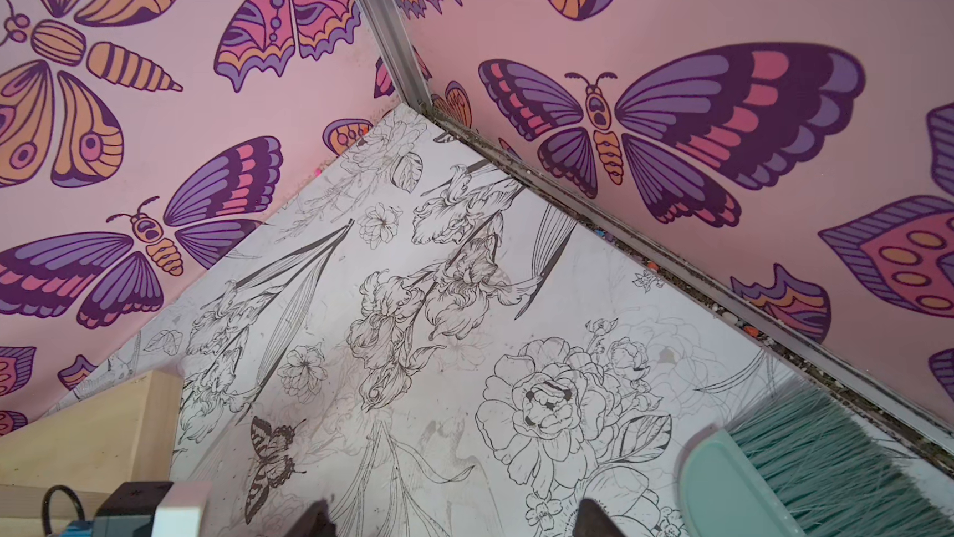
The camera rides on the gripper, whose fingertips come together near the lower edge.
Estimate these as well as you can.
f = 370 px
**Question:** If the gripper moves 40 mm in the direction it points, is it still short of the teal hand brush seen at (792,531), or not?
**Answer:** yes

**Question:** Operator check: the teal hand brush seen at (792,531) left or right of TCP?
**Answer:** right

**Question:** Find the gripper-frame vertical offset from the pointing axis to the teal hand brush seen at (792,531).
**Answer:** 109 mm down

